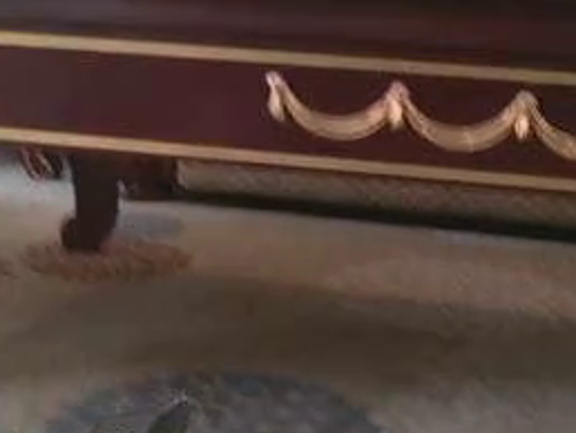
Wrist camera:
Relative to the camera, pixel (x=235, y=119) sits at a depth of 31.7 in.
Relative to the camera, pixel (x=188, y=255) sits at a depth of 65.2 in.
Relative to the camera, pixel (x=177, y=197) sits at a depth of 82.5 in.
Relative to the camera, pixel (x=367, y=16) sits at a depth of 29.6 in.
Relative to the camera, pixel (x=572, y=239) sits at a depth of 75.1 in.
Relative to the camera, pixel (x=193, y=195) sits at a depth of 82.1 in.
